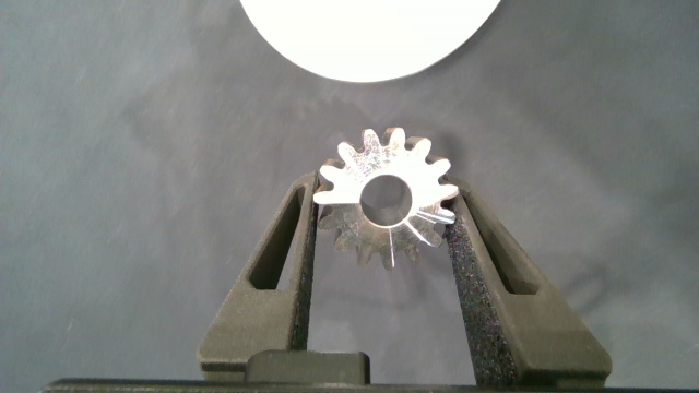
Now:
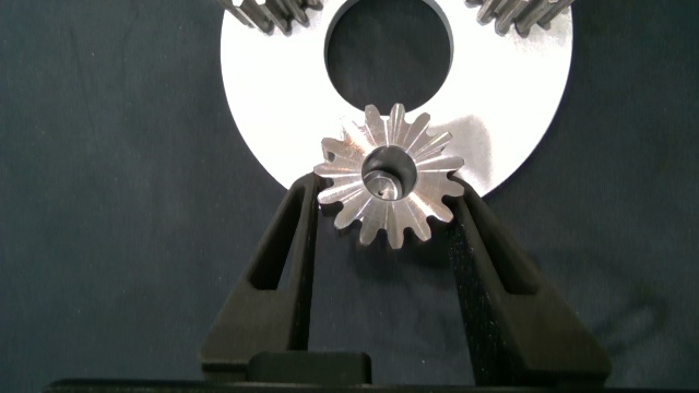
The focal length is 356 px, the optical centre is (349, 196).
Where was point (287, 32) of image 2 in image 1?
out of view
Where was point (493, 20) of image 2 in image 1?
out of view
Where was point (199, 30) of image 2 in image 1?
out of view
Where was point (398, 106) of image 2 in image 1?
moved
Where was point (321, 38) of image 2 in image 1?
out of view
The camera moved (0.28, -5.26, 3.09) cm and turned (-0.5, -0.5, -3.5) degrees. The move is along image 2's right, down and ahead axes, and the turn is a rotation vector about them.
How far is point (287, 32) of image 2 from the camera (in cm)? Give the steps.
Same point in image 1: out of view, so can't triangulate
Depth ≈ 13.8 cm
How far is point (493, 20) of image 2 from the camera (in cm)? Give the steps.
Same point in image 1: out of view, so can't triangulate
Depth ≈ 12.9 cm
